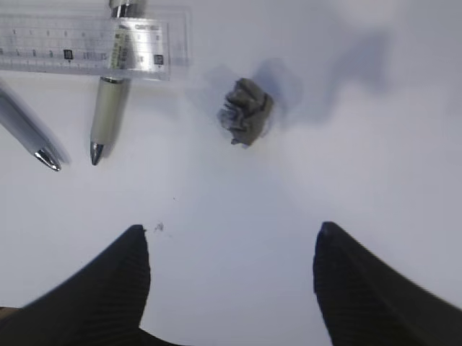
If you want to line up with the paper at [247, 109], is it a left or a right move?
=> Right.
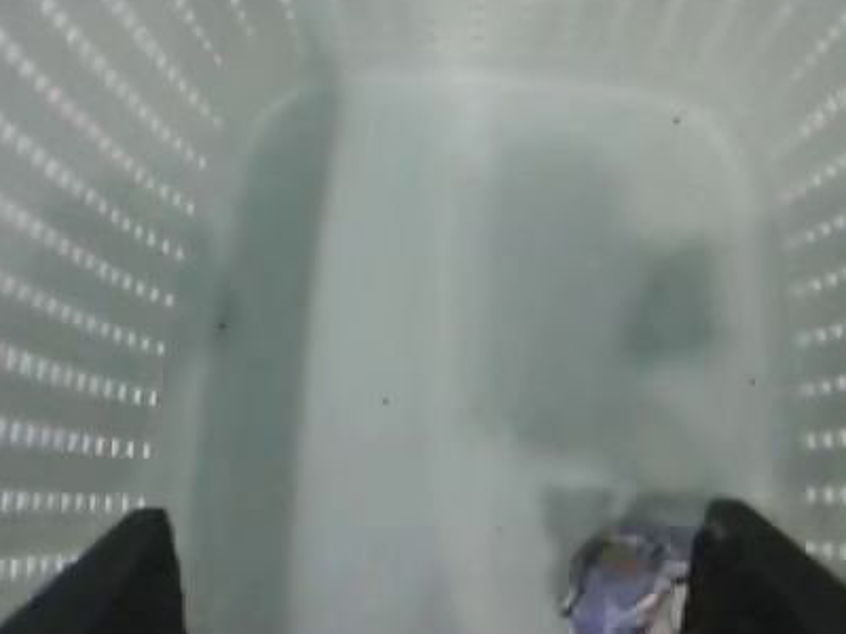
If you want to line up with the paper wad, is it a left or a right move?
=> Right.
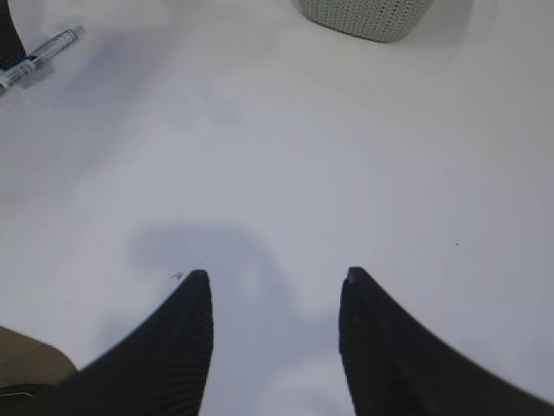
If you want to line up with the basket at [363, 16], is it a left or a right move?
=> Right.
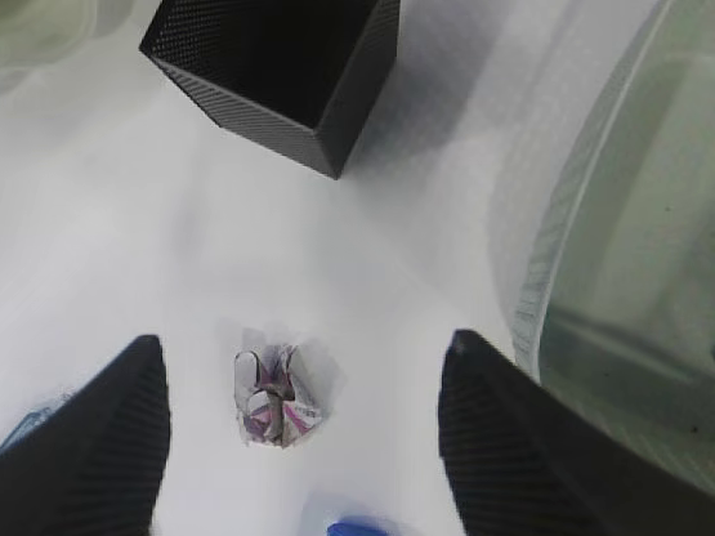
If you want to line up with the basket at [626, 318], is it a left or a right move?
=> Right.
